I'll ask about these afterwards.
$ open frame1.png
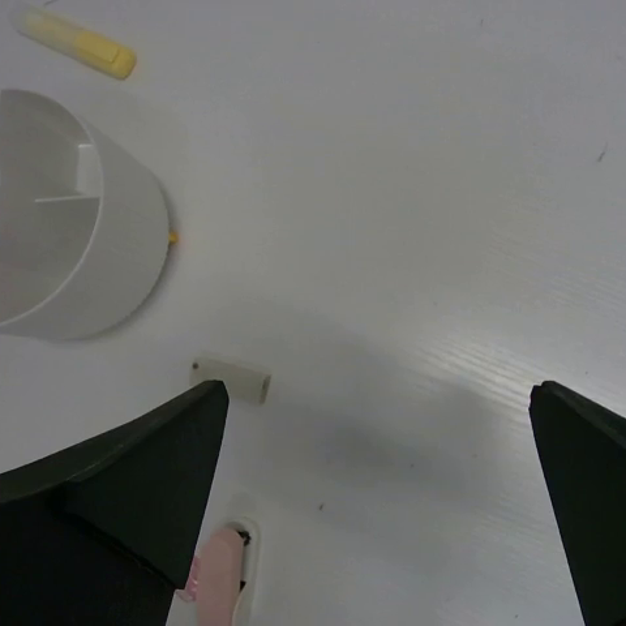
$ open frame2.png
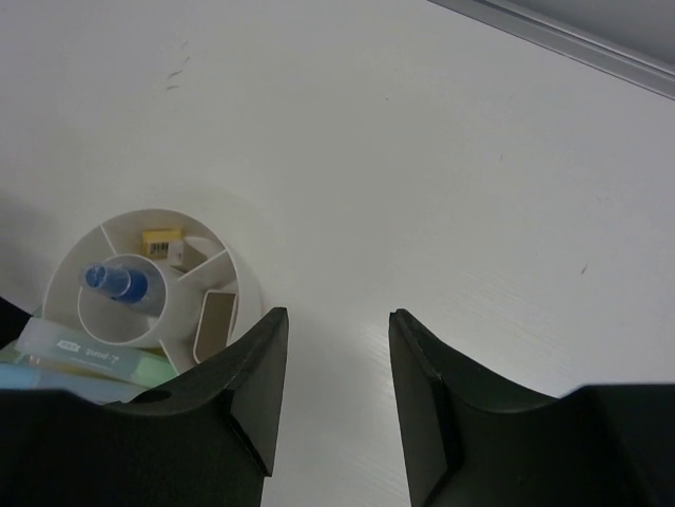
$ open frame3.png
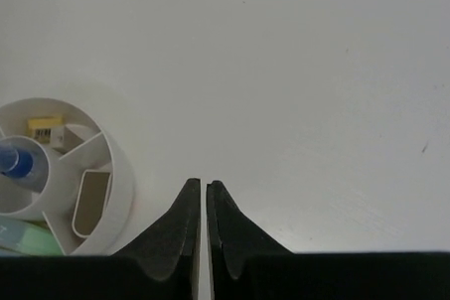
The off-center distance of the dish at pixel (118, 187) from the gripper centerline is seven centimetres left.
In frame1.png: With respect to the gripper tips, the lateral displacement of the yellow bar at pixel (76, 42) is twenty-four centimetres left.
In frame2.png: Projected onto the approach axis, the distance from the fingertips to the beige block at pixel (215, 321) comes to nine centimetres.
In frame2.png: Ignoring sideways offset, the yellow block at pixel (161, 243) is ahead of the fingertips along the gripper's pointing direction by sixteen centimetres.
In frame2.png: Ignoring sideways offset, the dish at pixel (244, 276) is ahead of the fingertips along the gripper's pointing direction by twelve centimetres.
